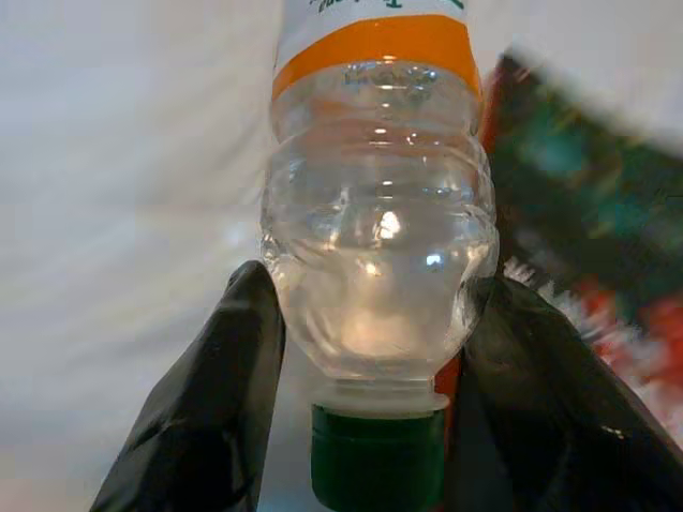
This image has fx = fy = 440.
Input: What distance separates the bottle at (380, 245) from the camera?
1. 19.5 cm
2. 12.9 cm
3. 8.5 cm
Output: 3. 8.5 cm
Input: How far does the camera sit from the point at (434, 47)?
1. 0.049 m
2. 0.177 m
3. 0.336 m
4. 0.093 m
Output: 4. 0.093 m
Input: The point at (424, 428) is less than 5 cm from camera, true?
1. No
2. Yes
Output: 1. No
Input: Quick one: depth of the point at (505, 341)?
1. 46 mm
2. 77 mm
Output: 2. 77 mm
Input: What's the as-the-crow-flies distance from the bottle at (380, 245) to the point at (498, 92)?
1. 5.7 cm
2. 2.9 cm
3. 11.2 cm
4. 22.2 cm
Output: 3. 11.2 cm
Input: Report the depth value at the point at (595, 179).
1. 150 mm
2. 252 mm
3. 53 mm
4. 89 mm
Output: 1. 150 mm
